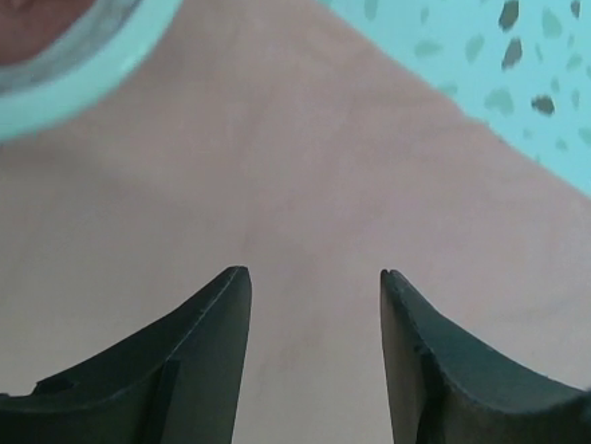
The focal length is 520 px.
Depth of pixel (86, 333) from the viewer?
about 0.245 metres
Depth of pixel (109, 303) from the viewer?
about 0.246 metres
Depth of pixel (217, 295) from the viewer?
about 0.119 metres
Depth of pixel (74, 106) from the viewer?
about 0.147 metres
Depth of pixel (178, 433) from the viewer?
about 0.083 metres
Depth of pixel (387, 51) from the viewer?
about 0.270 metres
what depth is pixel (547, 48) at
about 0.304 metres
